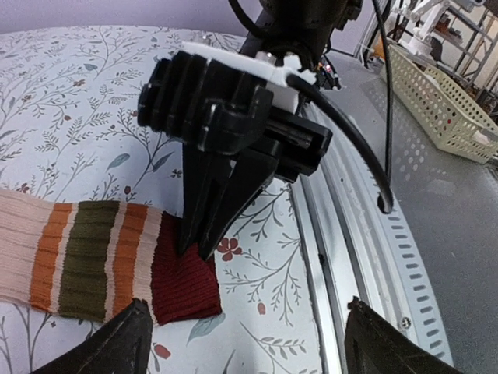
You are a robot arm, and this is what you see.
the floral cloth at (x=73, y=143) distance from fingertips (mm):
228
